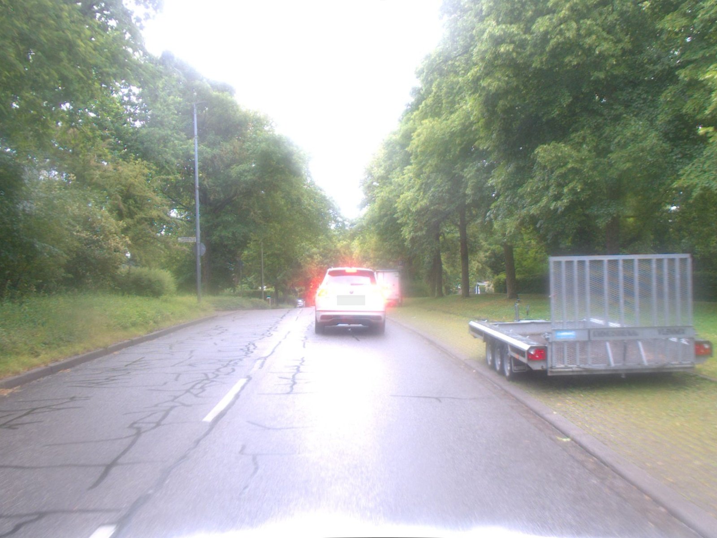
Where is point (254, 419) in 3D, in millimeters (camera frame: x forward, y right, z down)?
(7575, -1081, 1490)

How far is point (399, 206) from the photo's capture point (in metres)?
28.3

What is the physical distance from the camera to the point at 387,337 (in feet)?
58.0

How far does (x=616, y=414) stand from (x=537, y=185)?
1334 centimetres

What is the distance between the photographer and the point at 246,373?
10929 millimetres

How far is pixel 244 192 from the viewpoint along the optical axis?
46.9m

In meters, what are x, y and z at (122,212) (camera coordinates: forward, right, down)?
(27.41, -8.86, -2.02)

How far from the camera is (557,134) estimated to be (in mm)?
20451

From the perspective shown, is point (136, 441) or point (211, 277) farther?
point (211, 277)

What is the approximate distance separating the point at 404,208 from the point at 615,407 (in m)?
20.8

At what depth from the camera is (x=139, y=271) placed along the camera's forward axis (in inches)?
1194

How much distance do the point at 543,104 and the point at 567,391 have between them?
12.5 metres

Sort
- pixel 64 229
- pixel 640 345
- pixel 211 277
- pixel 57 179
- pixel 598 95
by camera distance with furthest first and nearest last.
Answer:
pixel 211 277 → pixel 57 179 → pixel 598 95 → pixel 64 229 → pixel 640 345

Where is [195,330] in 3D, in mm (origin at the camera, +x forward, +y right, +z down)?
(22052, -4925, 1778)

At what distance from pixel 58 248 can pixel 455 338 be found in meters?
10.3

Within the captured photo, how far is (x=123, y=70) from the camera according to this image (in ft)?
37.2

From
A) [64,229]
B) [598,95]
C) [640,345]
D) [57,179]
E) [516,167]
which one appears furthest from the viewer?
[57,179]

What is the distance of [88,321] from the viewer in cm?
1750

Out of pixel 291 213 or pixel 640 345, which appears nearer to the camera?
pixel 640 345

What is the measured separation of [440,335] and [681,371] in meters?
8.36

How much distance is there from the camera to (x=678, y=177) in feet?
62.1

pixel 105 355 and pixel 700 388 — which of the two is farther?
pixel 105 355

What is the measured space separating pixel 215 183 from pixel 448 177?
21.6 m
